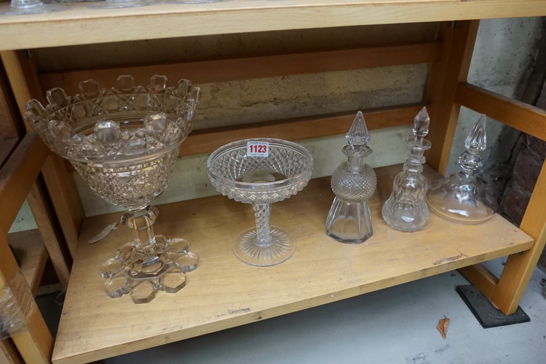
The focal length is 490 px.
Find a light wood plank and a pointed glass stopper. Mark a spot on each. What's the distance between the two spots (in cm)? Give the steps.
Light wood plank: at (252, 66), depth ≈ 103.4 cm
Pointed glass stopper: at (358, 132), depth ≈ 94.6 cm
Offset across the image ≈ 25.4 cm
Depth offset = 103.4 - 94.6 = 8.8 cm
Distance = √(offset across the image² + depth offset²) = √(25.4² + 8.8²) = 26.9 cm
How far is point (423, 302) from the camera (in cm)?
117.9
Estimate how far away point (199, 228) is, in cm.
107.3
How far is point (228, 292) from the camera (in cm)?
90.8
